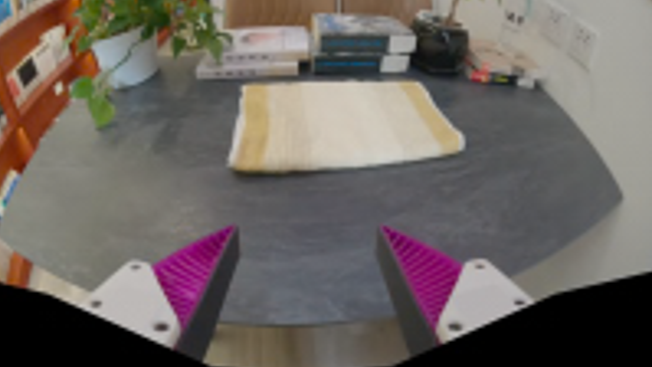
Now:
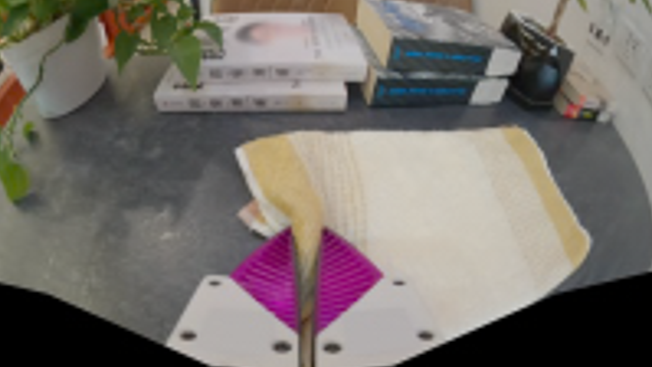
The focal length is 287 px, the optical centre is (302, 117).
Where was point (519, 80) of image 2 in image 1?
[422, 56]
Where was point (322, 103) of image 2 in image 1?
[285, 71]
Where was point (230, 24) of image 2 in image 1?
[237, 34]
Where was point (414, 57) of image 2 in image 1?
[334, 44]
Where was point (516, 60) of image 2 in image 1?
[413, 42]
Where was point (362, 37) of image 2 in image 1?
[311, 37]
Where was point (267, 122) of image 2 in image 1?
[254, 81]
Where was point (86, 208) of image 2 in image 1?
[156, 120]
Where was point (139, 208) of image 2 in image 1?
[188, 116]
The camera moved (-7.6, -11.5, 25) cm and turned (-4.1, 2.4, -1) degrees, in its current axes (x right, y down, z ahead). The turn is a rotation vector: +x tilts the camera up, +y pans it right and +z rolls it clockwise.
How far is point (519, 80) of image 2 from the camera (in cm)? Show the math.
In image 1: (422, 56)
Lens distortion: too large to triangulate
Estimated depth ≈ 32.4 cm
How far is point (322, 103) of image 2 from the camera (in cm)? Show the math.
In image 1: (285, 71)
Lens distortion: small
With the camera's turn undone = (285, 71) rotated by (4.1, -2.4, 1) degrees = (274, 49)
Shift in y = 49 − 103 = -54 px
Pixels from centre = 49 − 117 = -68 px
Depth = (focal length × move down − pixels from centre × move ahead) ÷ shift = (287 × (-11.5) − (-68) × 25) ÷ (-54) = (-3300.5 − (-1700)) ÷ (-54) = -1600.5 ÷ (-54) = 29.6 cm
